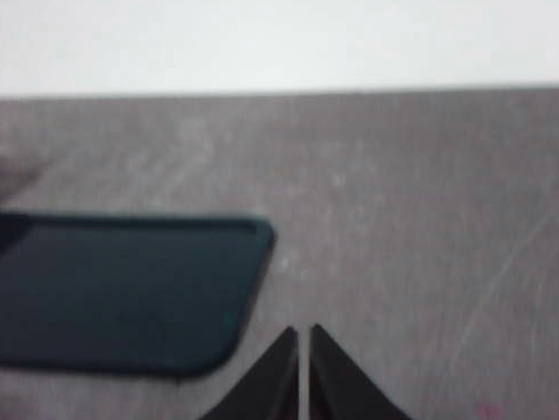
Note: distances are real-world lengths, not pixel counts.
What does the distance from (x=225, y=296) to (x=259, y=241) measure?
6.1cm

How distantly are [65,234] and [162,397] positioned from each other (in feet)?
0.668

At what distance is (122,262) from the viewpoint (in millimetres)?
377

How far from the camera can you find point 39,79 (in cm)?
77.8

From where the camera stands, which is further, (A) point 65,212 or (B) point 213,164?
(B) point 213,164

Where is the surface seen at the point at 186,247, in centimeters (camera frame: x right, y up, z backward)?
(-7.0, -2.8, -38.7)

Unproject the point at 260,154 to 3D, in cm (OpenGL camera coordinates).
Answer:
(-1.9, 5.8, -53.7)

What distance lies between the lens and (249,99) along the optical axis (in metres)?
0.709

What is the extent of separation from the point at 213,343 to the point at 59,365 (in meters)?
0.086

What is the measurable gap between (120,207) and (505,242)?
0.318 m

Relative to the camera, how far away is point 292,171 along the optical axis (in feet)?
1.624

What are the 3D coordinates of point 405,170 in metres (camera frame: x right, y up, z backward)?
(0.119, 0.037, -0.478)

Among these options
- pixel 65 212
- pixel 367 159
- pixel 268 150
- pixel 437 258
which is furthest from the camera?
pixel 268 150

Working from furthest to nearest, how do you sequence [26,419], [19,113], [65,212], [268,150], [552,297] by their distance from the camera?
[19,113], [268,150], [65,212], [552,297], [26,419]

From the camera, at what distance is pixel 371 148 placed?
0.526m

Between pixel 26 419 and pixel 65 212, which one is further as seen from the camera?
pixel 65 212

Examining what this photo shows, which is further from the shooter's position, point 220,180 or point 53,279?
point 220,180

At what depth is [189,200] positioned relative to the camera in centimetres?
45.8

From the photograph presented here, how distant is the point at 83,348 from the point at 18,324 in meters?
0.056

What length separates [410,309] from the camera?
12.21 inches

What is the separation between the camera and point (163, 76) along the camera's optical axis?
74.2 cm

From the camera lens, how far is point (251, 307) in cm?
32.5

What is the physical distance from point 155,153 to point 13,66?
1.206 ft
